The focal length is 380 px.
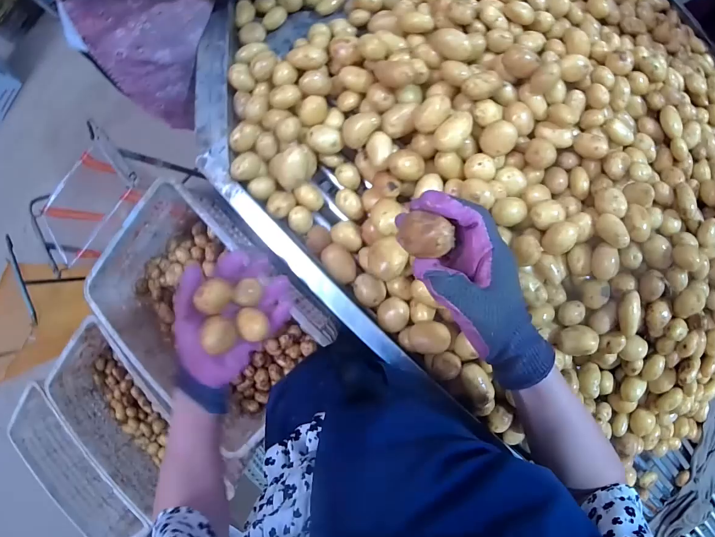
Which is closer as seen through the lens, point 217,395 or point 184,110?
point 217,395

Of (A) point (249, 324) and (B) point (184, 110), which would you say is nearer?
(A) point (249, 324)

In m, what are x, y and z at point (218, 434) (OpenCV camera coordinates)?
(-0.158, 0.185, 0.374)

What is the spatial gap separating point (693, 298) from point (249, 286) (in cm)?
53.9

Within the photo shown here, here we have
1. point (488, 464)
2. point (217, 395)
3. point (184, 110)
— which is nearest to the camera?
point (488, 464)

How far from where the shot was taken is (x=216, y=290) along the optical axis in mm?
361

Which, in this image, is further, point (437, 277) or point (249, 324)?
point (249, 324)

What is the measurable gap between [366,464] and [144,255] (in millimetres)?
871

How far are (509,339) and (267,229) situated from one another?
12.62 inches

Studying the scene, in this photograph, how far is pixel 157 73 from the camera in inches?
18.95

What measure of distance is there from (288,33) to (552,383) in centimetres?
62.3

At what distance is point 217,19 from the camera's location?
484mm

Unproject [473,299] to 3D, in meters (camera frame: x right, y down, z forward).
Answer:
(0.083, 0.023, 0.263)

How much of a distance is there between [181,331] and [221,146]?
255 mm

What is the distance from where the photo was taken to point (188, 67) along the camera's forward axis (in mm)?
503

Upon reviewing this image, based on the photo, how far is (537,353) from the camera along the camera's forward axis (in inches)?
10.84

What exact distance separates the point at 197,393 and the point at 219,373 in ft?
0.113

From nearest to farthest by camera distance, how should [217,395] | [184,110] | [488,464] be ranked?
[488,464] → [217,395] → [184,110]

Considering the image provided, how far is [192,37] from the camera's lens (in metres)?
0.471

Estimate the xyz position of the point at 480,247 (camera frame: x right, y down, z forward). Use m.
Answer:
(0.091, -0.015, 0.268)

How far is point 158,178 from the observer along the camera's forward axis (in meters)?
0.716

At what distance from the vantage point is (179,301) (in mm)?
358

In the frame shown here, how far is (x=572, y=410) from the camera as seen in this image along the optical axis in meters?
0.272
